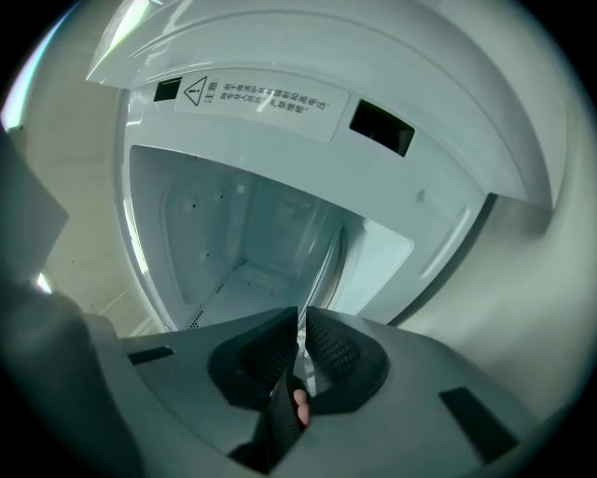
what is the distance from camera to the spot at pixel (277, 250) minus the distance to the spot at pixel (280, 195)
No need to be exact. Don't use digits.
Seven centimetres
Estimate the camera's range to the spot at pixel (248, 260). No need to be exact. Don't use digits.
Thirty-nine centimetres
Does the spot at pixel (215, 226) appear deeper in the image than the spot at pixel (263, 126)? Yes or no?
Yes
